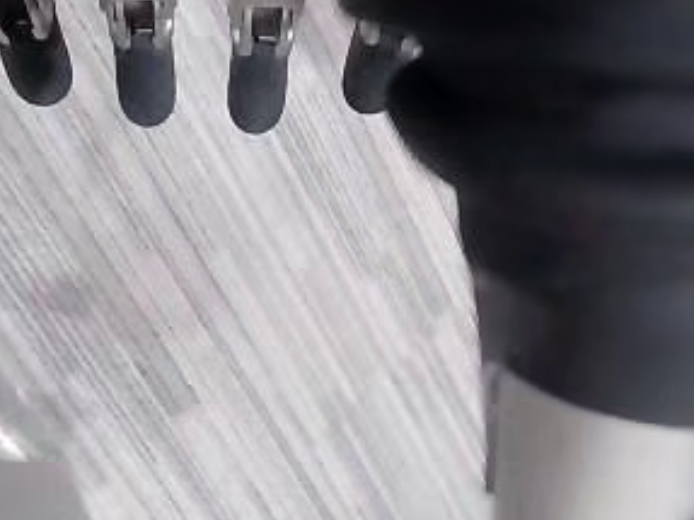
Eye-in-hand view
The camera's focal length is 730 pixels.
Prompt: what is distance of point (383, 267) to the camera
Response: The depth is 76.9 cm.

Prompt: What's the camera depth reading for point (122, 223)?
Response: About 61.5 cm from the camera.

Prompt: Are the camera and point (492, 32) separated by more than 5 cm?
Response: yes

Prompt: Of point (330, 134) and point (547, 245), is the latter farther from the camera?
Response: no

Prompt: Does point (479, 308) lie farther from the camera than point (436, 356)?
Response: no

Prompt: How far is point (547, 245) from point (122, 223)?
Response: Roughly 58.2 cm in a straight line.

